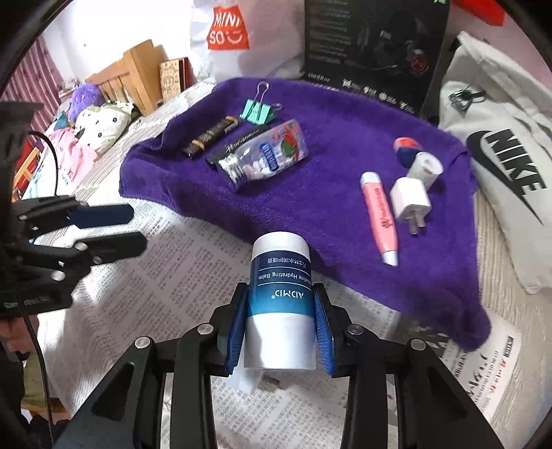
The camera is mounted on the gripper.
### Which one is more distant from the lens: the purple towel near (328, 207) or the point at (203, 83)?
point at (203, 83)

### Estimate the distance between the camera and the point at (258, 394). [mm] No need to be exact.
113

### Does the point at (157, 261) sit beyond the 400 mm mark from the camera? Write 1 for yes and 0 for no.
0

